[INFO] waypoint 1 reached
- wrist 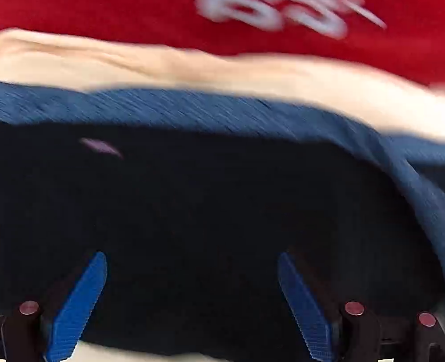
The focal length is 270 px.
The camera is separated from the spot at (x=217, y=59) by 24 cm.
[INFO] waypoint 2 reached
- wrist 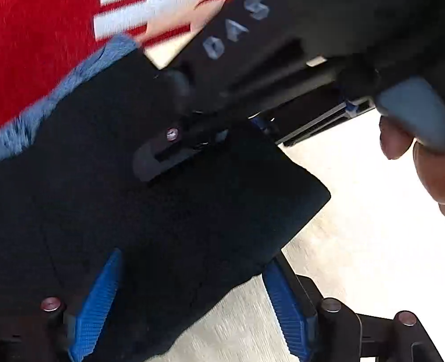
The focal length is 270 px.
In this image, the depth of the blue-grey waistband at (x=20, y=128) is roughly 15 cm.
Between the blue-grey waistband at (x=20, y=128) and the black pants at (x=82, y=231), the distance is 10 cm.
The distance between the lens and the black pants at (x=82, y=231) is 13 cm.
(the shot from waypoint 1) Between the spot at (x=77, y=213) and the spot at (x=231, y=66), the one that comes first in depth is the spot at (x=77, y=213).
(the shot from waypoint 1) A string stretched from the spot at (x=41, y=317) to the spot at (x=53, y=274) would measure 12 cm.
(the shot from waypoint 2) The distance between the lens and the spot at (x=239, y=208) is 12 cm.
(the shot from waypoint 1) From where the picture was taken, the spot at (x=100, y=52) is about 22 cm away.
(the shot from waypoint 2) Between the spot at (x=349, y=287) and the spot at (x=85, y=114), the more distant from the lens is the spot at (x=349, y=287).
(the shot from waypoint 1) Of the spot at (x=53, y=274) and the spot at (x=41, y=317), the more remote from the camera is the spot at (x=53, y=274).
